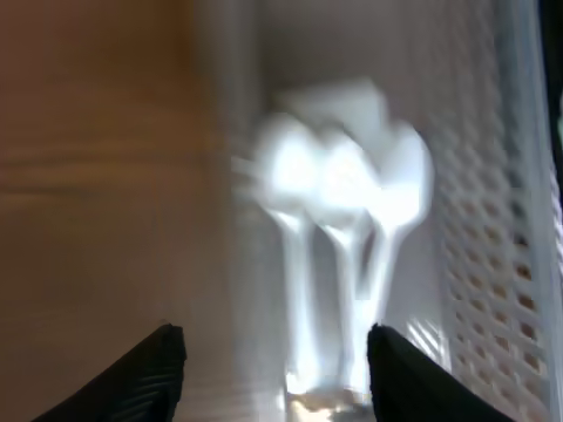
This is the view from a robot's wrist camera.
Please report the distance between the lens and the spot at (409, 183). Approximately 0.239 m
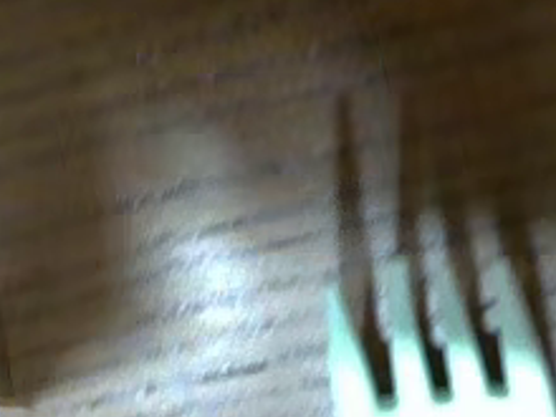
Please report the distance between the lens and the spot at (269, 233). Approximately 0.092 m
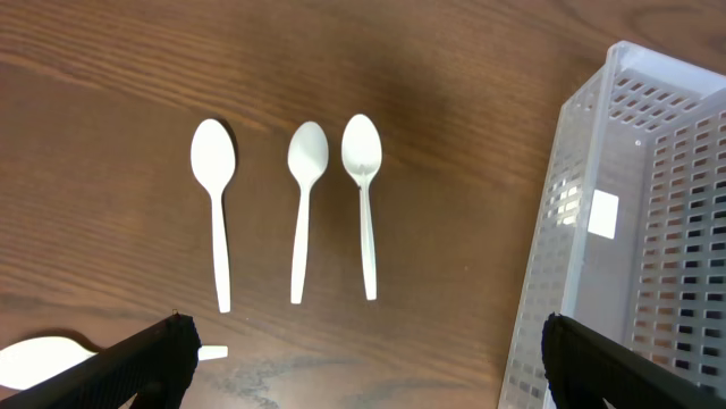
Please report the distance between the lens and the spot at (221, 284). Approximately 0.315 m
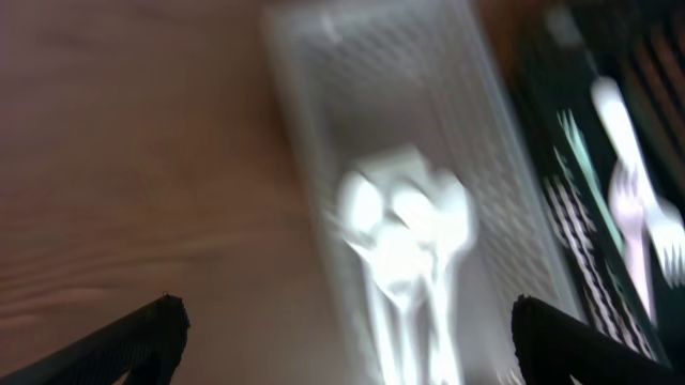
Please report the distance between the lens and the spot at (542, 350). Approximately 0.079 m
